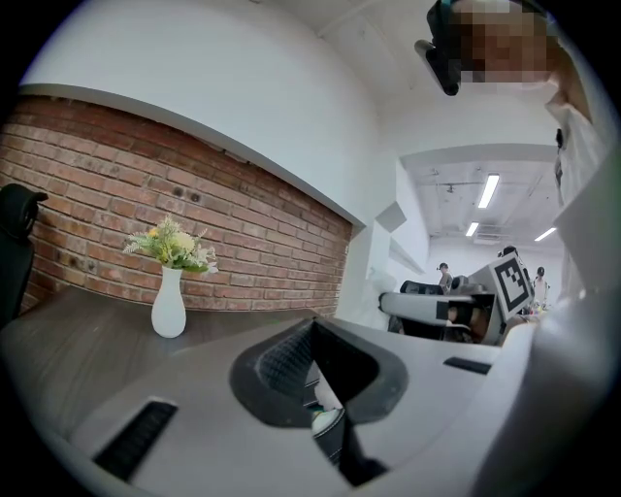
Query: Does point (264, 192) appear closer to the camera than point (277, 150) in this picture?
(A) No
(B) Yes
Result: A
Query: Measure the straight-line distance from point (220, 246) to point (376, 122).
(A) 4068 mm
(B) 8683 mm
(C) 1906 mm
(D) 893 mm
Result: C
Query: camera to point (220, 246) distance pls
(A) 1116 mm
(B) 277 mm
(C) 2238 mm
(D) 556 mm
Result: D
